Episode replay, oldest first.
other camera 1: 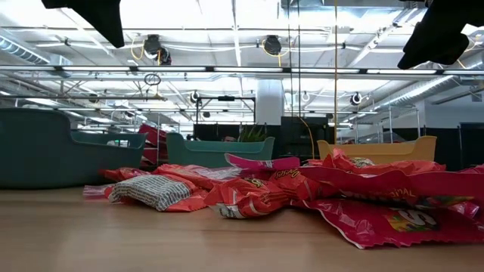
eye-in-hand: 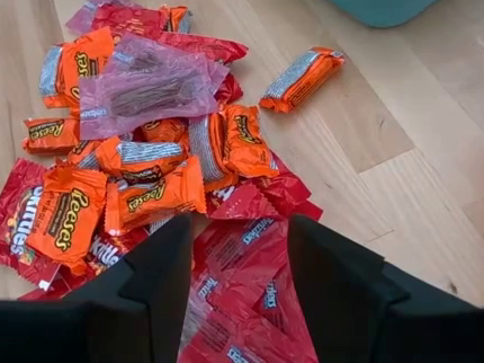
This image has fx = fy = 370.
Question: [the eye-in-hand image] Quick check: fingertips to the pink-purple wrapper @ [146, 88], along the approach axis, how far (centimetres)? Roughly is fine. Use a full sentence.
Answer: The pink-purple wrapper @ [146, 88] lies ahead of the gripper tips, along the gripper axis, by 21 cm.

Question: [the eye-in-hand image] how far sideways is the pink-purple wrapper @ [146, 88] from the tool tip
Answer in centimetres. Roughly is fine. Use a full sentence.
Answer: The lateral shift required before the jaws line up with the pink-purple wrapper @ [146, 88] is 6 cm left.

